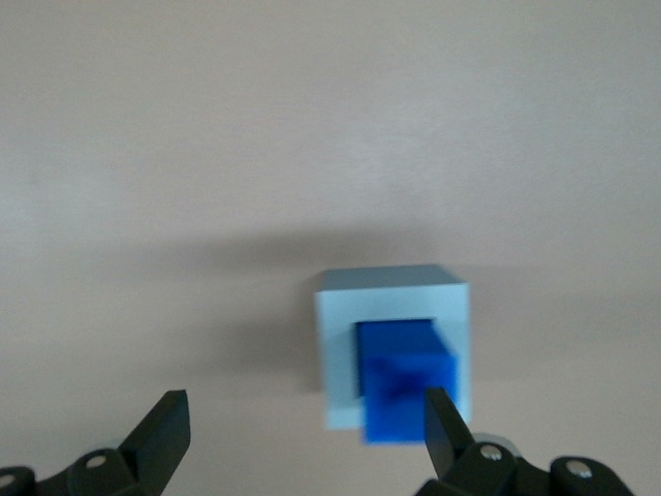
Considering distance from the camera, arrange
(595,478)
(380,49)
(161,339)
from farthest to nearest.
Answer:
(161,339) > (380,49) > (595,478)

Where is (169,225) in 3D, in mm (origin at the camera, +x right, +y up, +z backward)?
(-135, 19, -324)

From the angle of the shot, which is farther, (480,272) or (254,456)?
(254,456)

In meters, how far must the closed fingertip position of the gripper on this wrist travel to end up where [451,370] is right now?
0.07

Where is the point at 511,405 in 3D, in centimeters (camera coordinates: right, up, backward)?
(14.9, -13.3, -33.4)

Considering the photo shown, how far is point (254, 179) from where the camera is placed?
317mm

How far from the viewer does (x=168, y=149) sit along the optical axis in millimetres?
316

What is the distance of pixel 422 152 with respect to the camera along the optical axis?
311mm

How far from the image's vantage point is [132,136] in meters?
0.32

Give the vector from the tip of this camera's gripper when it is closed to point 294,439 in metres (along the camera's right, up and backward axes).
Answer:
(-0.025, -0.112, -0.188)

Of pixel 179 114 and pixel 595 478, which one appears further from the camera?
pixel 179 114

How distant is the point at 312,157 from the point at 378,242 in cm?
8.5

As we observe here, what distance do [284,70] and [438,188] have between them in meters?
0.15

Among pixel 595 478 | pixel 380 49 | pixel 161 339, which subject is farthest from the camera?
pixel 161 339

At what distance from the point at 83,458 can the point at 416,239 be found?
263 millimetres

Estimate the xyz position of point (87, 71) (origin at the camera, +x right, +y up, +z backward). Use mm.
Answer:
(-195, 139, -310)

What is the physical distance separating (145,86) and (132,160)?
2.32 inches

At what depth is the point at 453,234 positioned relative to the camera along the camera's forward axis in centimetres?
31.7

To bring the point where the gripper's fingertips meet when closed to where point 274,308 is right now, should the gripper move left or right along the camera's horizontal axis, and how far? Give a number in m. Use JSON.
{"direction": "left", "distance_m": 0.041}

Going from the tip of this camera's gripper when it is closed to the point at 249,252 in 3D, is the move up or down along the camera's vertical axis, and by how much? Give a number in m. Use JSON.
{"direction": "up", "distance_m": 0.050}

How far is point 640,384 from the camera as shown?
0.33m

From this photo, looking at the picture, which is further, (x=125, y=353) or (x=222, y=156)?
(x=125, y=353)

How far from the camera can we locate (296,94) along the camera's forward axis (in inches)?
12.12

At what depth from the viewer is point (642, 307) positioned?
0.32 metres

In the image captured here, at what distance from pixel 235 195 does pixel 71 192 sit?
136 millimetres

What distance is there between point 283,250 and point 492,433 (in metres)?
0.23

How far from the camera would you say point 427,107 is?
0.31m
